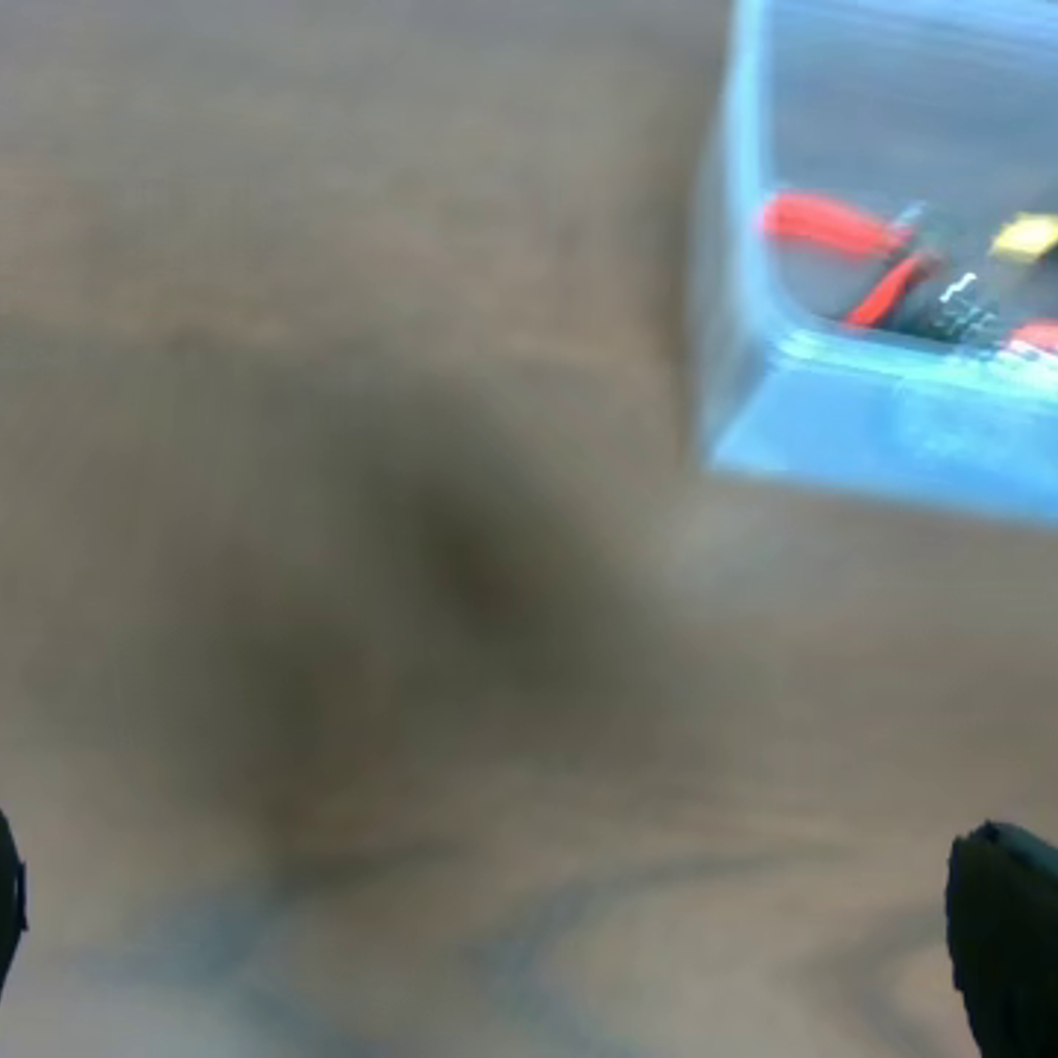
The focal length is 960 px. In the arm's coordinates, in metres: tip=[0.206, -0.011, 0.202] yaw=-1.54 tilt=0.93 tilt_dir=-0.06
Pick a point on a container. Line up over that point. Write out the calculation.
Container: at (988, 113)
Where the gripper would land: (397, 964)
Error right in the picture ≈ 0.230 m
Error up in the picture ≈ 0.326 m
Picture right, in the arm's axes = (cos(yaw), sin(yaw)) = (cos(-1.54), sin(-1.54)) = (0.031, -1.000)
Picture up, in the arm's axes = (-sin(yaw), cos(yaw)) = (1.000, 0.031)
Move = error right × picture right + error up × picture up = 0.230 × (0.031, -1.000) + 0.326 × (1.000, 0.031) = (0.333, -0.220) m
Target = tip + move = (0.206, -0.011) + (0.333, -0.220) = (0.539, -0.231) m
Length of the move = √(0.333² + (-0.220)²) = 0.399 m
Lined up before moving (within 0.02 m)? 0.399 ≥ 0.02, so no
